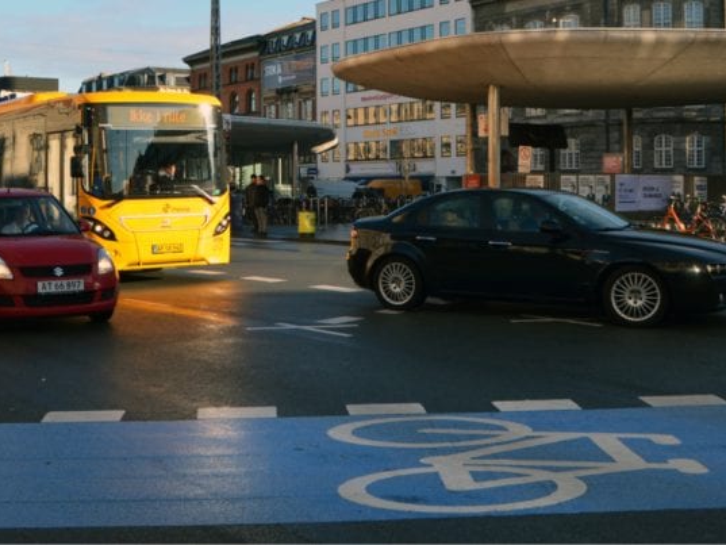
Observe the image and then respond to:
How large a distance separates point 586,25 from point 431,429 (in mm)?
63748

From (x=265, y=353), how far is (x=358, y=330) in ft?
5.69

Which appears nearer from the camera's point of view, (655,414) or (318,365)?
(655,414)

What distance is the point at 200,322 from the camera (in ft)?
40.9

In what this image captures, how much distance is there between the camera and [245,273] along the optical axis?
19.7 meters

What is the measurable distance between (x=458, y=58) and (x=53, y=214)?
17249 millimetres

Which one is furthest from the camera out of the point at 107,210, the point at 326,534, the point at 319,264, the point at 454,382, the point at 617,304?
the point at 319,264

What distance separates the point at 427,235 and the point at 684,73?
1928 cm

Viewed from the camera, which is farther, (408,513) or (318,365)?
(318,365)

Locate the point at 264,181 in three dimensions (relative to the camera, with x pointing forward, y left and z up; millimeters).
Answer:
(35638, 3180, 2919)

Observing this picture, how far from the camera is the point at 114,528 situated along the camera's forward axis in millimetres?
4709

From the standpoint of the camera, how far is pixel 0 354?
1009cm

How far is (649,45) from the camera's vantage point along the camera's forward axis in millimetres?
27115

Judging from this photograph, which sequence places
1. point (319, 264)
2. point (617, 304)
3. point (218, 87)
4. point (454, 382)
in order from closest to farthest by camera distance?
point (454, 382) → point (617, 304) → point (319, 264) → point (218, 87)

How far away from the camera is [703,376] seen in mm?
8545

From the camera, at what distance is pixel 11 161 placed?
1990 centimetres

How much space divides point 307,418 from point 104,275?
5.56m

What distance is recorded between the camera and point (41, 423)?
700 centimetres

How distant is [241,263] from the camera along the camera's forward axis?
74.3 feet

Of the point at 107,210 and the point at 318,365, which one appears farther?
the point at 107,210

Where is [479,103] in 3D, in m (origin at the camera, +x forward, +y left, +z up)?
(37.48, -3.95, 5.74)

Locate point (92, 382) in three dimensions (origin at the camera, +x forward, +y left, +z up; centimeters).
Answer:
(858, 209, -85)

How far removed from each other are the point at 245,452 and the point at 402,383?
7.85ft
